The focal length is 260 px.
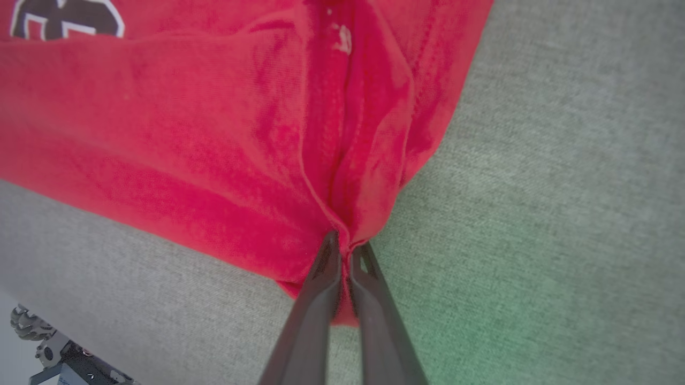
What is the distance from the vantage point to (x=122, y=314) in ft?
0.436

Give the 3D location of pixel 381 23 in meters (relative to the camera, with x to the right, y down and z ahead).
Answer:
(0.012, -0.060, 0.084)

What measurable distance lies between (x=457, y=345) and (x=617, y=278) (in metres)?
0.055

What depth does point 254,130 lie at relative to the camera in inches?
3.81

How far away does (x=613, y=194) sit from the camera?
0.079 m

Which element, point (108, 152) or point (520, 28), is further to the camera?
point (108, 152)

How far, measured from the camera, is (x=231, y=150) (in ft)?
0.335

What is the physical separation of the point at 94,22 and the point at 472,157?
168 mm

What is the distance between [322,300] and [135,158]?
0.343ft

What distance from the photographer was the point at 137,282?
0.416 feet

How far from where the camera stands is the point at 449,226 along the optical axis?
3.55 inches

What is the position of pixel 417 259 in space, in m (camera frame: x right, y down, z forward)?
(0.026, 0.016, 0.094)

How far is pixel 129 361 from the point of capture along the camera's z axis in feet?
0.447

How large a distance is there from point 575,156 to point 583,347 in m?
0.063

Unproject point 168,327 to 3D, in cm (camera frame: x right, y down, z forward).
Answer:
(-8.4, 5.6, 12.6)

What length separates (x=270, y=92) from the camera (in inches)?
3.72

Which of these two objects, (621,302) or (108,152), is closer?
(621,302)

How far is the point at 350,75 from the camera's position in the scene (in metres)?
0.090

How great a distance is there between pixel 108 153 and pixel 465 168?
0.148 meters
